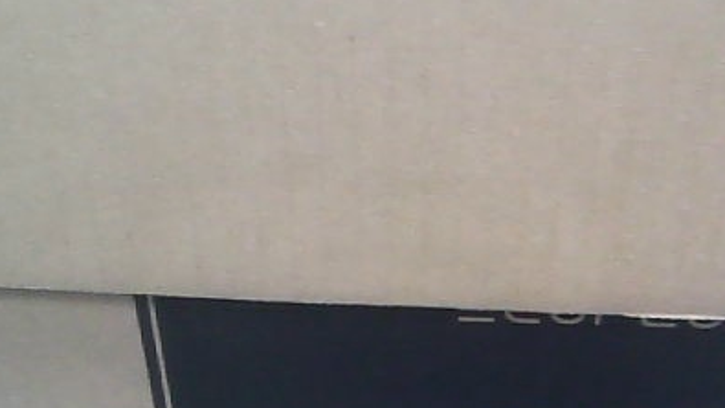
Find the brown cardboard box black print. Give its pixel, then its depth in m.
(257, 307), 0.240 m
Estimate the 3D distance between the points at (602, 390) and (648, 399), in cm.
1.3
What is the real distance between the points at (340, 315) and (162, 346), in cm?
5.0
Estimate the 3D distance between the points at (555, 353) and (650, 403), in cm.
3.2
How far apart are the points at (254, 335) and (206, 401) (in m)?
0.028
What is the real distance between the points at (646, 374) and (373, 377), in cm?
7.6
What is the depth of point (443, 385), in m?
0.253
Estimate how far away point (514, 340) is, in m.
0.246
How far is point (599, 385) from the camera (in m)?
0.253
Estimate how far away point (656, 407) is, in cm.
25.6
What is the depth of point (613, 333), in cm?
24.4
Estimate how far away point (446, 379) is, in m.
0.252
